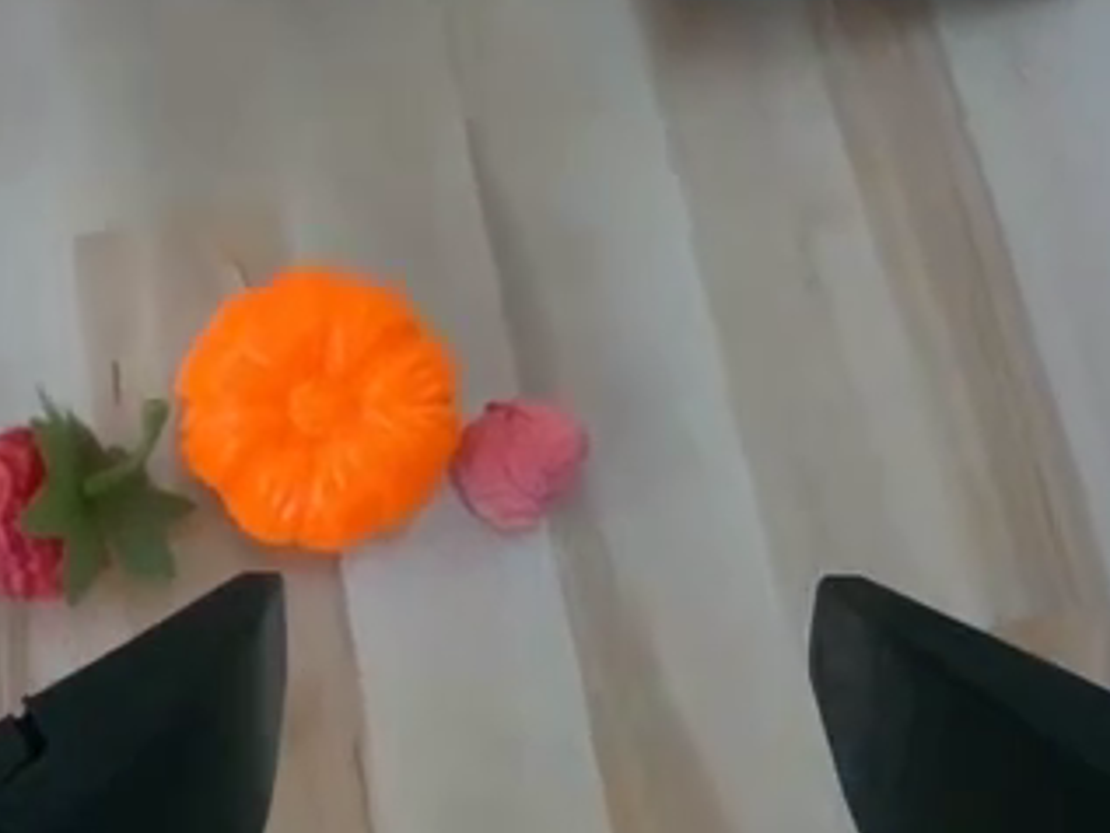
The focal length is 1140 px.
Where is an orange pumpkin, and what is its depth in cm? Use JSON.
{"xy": [320, 372], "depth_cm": 19.9}
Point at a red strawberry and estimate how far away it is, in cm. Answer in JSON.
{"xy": [15, 558], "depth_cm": 19.7}
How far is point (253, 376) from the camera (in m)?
0.198
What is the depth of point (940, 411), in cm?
25.7
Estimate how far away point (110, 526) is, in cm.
20.7
